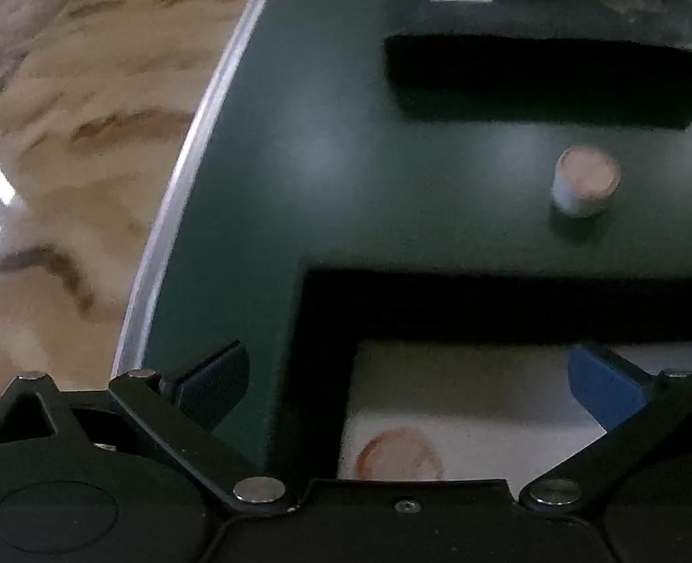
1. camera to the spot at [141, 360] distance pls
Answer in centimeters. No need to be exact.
29
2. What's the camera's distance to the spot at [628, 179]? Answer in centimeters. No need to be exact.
29
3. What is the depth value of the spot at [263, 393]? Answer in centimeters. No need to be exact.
27
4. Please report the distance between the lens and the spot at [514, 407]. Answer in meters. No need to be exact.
0.24
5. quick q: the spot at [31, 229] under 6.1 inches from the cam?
no
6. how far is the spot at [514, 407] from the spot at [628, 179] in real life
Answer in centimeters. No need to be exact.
18
